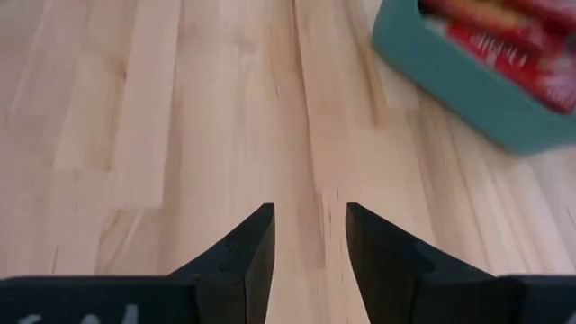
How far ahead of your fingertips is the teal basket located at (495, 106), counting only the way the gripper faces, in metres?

Around 0.195 m forward.

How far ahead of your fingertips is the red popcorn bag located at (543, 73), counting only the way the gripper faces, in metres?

Around 0.189 m forward.

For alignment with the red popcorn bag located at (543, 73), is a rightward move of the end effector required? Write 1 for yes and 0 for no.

1

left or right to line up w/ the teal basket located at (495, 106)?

Right!

